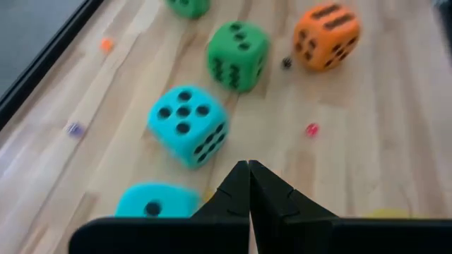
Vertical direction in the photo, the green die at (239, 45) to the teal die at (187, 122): down.
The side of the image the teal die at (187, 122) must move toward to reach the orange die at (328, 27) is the right.
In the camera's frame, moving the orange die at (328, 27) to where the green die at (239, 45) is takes 13.9 centimetres to the left, 3.3 centimetres down and 1.5 centimetres back.
